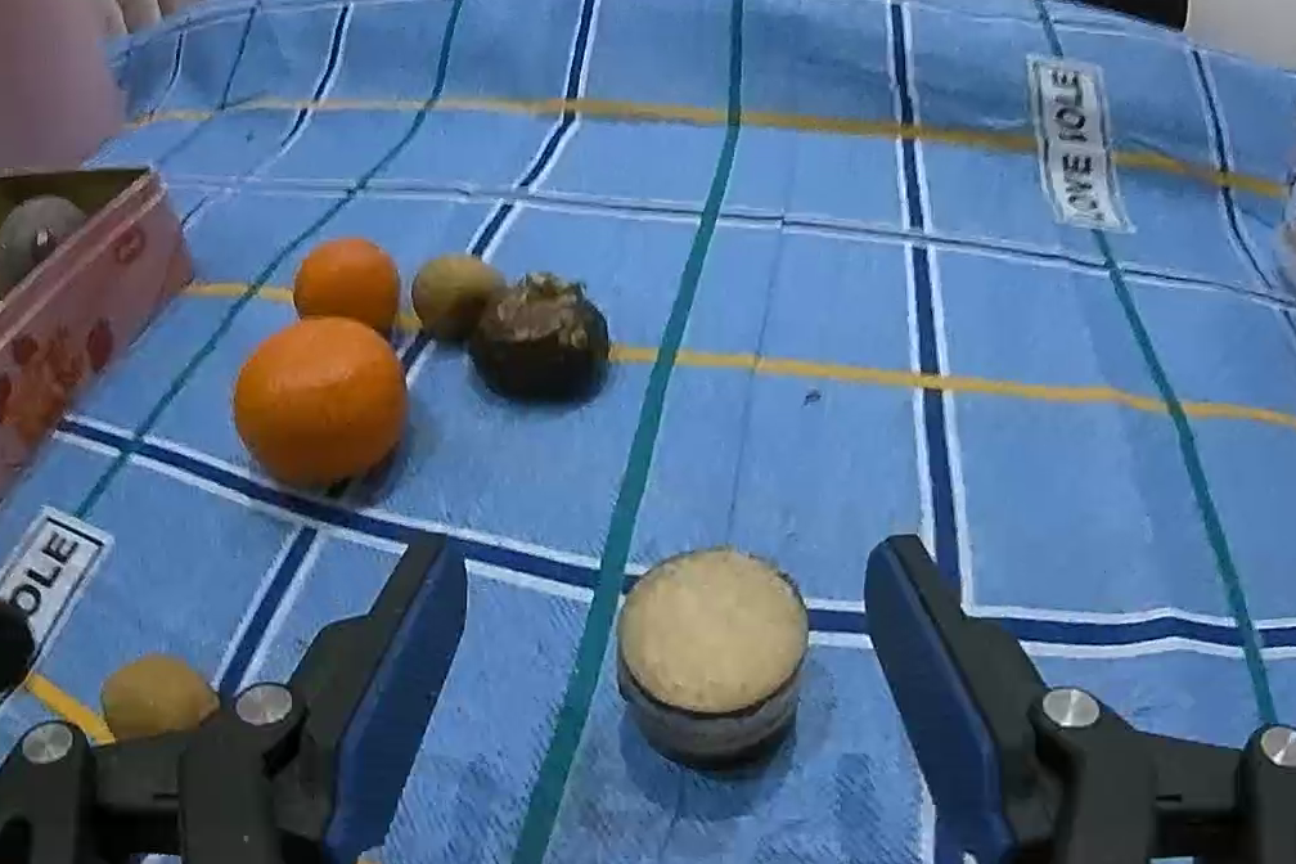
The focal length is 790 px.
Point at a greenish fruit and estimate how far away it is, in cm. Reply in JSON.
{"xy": [457, 295], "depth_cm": 22.9}
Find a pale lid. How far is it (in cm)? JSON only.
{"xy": [714, 655], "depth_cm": 12.3}
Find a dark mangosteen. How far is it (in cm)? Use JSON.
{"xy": [540, 336], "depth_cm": 21.0}
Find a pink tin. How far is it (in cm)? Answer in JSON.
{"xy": [49, 346], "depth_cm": 20.7}
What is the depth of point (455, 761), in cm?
13.5
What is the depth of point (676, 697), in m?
0.12
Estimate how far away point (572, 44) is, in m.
0.37
